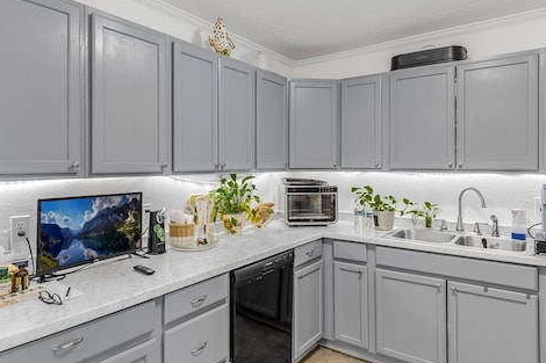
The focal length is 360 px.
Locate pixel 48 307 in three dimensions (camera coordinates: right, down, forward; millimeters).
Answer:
(-902, 506, 1397)

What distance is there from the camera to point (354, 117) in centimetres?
343

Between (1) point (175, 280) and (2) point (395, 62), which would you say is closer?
(1) point (175, 280)

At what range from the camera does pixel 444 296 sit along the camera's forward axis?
8.70 ft

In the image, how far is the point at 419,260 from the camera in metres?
2.73

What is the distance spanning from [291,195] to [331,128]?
791mm

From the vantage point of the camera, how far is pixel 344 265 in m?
3.04

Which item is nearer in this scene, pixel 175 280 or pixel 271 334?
pixel 175 280

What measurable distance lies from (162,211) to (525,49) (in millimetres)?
3053

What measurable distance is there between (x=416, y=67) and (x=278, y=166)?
4.72 feet

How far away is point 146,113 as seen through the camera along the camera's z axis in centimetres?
207

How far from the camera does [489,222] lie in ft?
10.2

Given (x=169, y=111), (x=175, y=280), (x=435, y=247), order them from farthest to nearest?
(x=435, y=247), (x=169, y=111), (x=175, y=280)

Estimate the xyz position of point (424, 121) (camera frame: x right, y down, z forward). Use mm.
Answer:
(1249, -506, 3085)

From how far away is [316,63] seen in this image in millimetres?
3969

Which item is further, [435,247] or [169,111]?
[435,247]

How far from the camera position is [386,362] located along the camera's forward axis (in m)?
2.93

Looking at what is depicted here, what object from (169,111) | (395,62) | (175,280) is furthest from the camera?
(395,62)

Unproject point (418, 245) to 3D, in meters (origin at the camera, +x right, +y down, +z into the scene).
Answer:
(1.05, 0.46, 2.73)

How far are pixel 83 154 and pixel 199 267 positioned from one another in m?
0.86

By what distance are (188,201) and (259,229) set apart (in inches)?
34.0

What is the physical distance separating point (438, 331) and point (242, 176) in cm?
200

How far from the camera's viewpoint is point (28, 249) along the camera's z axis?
1839mm
